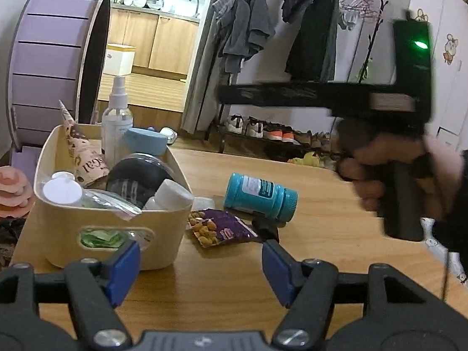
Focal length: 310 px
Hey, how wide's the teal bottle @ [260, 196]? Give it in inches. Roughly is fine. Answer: 2 in
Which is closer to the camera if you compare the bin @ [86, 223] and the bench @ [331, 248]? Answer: the bin
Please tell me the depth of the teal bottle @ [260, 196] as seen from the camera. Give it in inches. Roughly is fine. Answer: 15 in
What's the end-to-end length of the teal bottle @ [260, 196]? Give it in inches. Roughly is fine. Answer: 4 in
